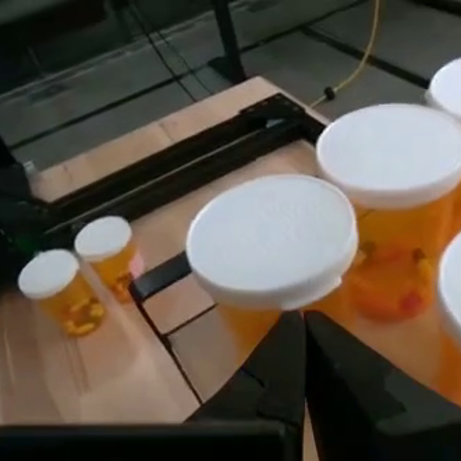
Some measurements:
Input: How wide is the white cap at <273, 234> where the fingers would close on it, in m?
Output: About 0.04 m, judging by the image.
Input: Let me know the depth of the white cap at <273, 234>. I need it in m.
Output: 0.11 m from the camera.
